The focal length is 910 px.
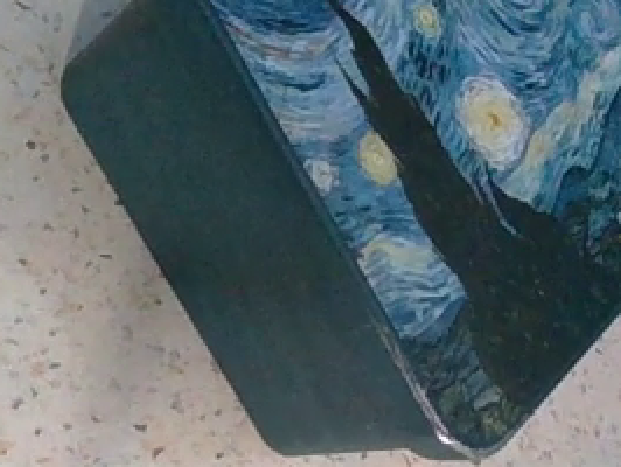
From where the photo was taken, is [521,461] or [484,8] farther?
[521,461]

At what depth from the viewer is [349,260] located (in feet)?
0.607

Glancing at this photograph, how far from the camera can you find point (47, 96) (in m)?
0.237

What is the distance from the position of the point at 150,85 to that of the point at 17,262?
0.056 meters

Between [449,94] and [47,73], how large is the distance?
104mm

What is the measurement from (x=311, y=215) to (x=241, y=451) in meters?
0.089

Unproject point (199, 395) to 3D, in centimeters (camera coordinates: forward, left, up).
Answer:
(24.2, 2.9, -4.3)

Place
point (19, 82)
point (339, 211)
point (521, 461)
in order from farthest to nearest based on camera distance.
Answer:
point (521, 461) → point (19, 82) → point (339, 211)

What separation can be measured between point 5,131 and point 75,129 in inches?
0.71

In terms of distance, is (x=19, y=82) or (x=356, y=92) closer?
(x=356, y=92)

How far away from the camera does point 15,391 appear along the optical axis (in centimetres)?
21.5

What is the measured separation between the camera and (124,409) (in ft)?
0.753

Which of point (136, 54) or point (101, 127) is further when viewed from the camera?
point (101, 127)

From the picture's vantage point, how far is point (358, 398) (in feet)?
0.665

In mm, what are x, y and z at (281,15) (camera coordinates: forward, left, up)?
(188, 6, 45)

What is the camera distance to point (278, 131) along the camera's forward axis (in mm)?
182

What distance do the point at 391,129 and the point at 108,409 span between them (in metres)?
0.099

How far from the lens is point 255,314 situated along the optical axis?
8.59 inches

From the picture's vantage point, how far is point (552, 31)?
0.789 ft

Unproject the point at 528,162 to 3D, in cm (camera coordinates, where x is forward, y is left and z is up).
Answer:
(22.3, -5.4, 1.8)

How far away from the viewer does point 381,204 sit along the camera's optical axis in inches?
7.60

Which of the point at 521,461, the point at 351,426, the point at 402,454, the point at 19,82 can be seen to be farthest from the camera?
the point at 521,461

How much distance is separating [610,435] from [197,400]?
0.561 feet
